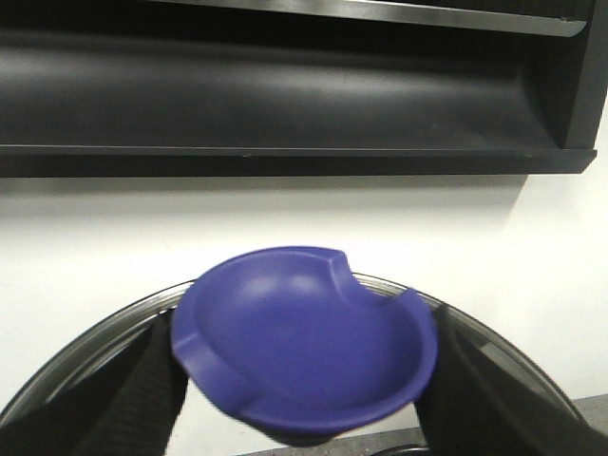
How far from the camera would you say point (444, 406) is in millimeters?

90 millimetres

closer one? point (377, 57) / point (572, 234)

Point (377, 57)

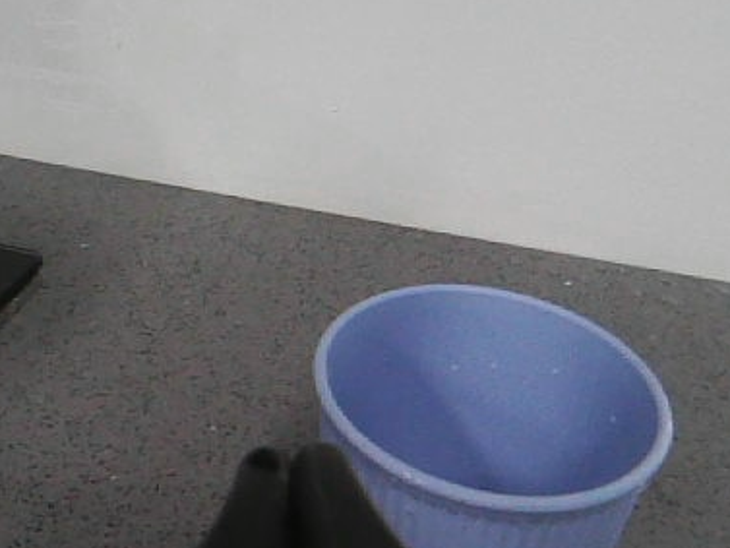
How far from the camera would you say point (415, 47) is in millimeters?

465 millimetres

closer one? point (130, 8) / point (411, 481)

Point (411, 481)

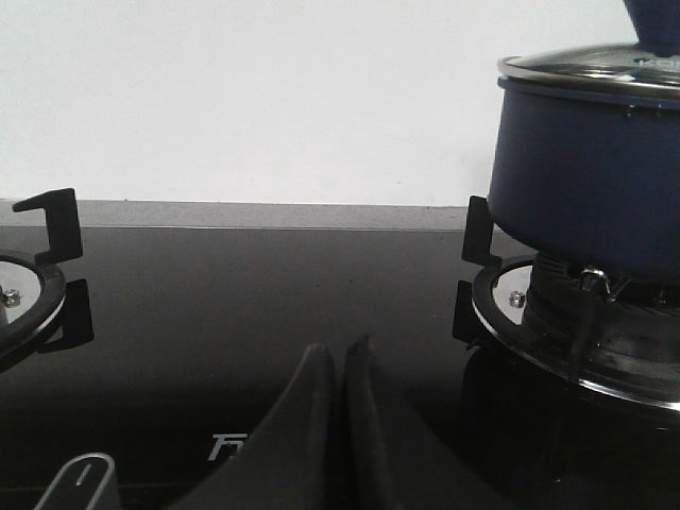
How far from the camera would you say point (469, 128) is in millimeters?

552 millimetres

closer one? point (627, 69) / point (81, 102)

Point (627, 69)

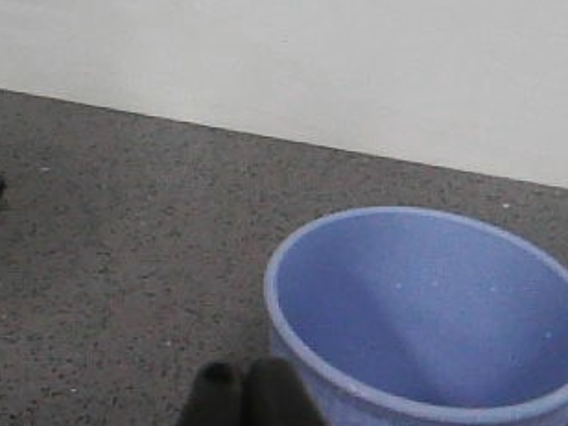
How far from the camera would you say point (238, 425) is in millimeters?

95 millimetres

closer one? point (388, 373) / point (6, 249)

Point (388, 373)

